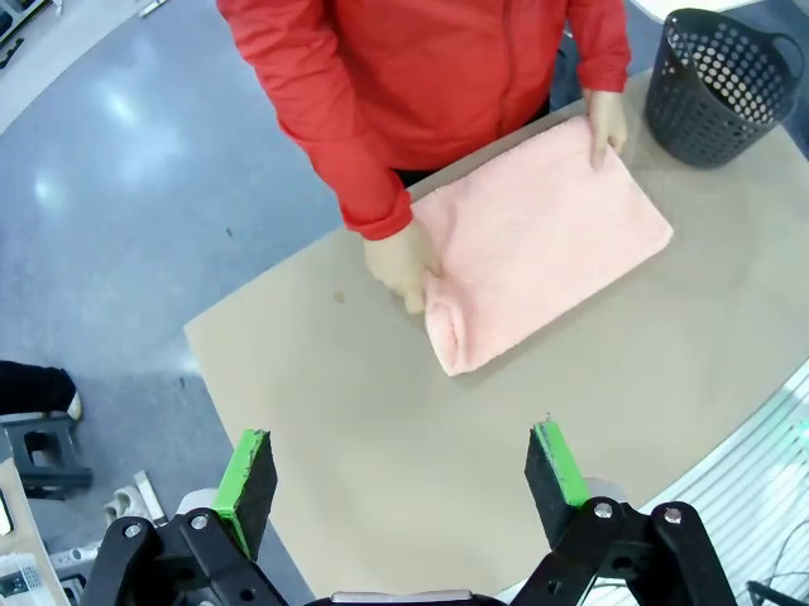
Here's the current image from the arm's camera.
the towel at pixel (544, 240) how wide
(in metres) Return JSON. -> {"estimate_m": 0.257}
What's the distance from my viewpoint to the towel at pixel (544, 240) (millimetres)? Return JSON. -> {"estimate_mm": 661}
